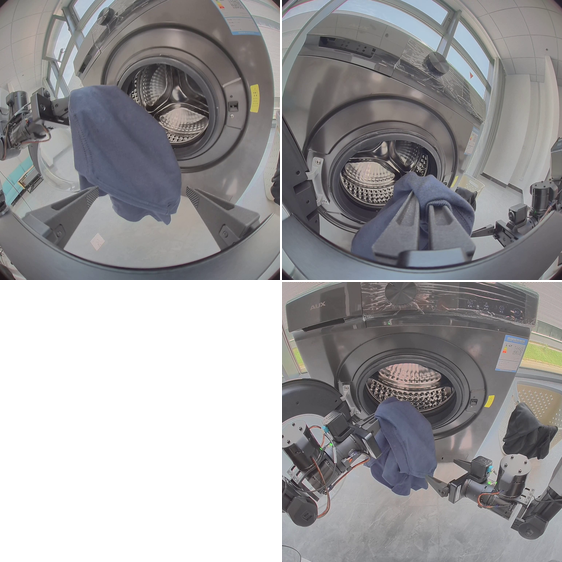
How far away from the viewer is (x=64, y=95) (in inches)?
77.76

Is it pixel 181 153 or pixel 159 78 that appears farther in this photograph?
pixel 159 78

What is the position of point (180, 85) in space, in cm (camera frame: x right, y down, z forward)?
(19.9, -26.2, 39.9)

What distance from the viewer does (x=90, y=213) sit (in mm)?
549

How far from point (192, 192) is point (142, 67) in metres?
0.268

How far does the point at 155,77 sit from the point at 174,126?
30.9 centimetres

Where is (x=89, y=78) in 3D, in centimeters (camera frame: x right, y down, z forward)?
(-19.9, -24.4, 30.8)

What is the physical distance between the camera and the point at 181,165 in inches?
12.47

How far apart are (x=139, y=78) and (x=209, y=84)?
0.473 metres

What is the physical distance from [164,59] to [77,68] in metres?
0.368

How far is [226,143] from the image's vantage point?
0.184m

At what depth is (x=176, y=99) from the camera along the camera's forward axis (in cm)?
46.6

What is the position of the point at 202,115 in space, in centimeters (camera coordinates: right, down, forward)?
(32.8, -12.9, 43.4)

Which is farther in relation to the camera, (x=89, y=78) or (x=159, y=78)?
(x=159, y=78)

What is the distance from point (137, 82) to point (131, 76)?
0.324 m

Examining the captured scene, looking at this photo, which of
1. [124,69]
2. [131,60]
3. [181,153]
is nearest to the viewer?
[131,60]

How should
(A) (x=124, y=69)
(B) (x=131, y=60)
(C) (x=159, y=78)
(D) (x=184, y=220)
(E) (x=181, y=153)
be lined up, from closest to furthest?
(B) (x=131, y=60)
(A) (x=124, y=69)
(E) (x=181, y=153)
(D) (x=184, y=220)
(C) (x=159, y=78)

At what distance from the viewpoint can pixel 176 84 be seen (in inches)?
16.12

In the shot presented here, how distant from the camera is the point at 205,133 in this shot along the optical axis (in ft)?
0.684

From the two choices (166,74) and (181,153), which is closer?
(181,153)

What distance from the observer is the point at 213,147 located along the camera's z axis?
0.214 metres

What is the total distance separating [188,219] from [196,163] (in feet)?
1.026

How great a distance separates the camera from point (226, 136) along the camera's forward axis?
17.7 centimetres
